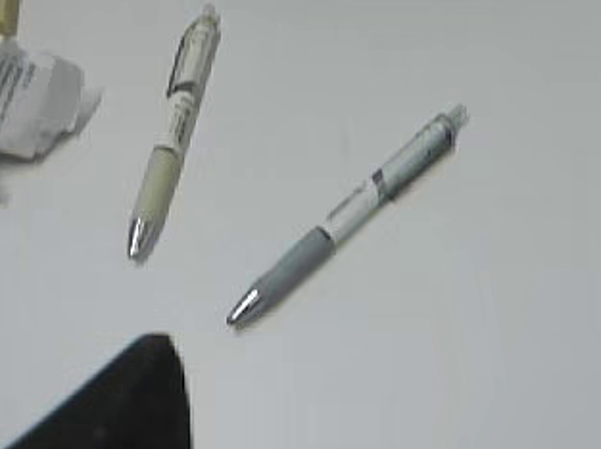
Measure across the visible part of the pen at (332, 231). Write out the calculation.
Physical span ≈ 14.4 cm
Opposite edges: (229, 323), (465, 114)
Apparent span = √((465 - 229)² + (323 - 114)²) = 315 px
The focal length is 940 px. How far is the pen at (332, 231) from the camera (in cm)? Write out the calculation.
Distance = focal length × physical span / apparent span = 940 × 14.4 / 315 = 43.0 cm
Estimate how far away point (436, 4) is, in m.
0.478
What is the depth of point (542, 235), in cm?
40.0
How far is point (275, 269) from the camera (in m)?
0.384
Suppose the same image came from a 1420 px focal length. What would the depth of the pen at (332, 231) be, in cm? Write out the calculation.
Distance = focal length × physical span / apparent span = 1420 × 14.4 / 315 = 64.9 cm
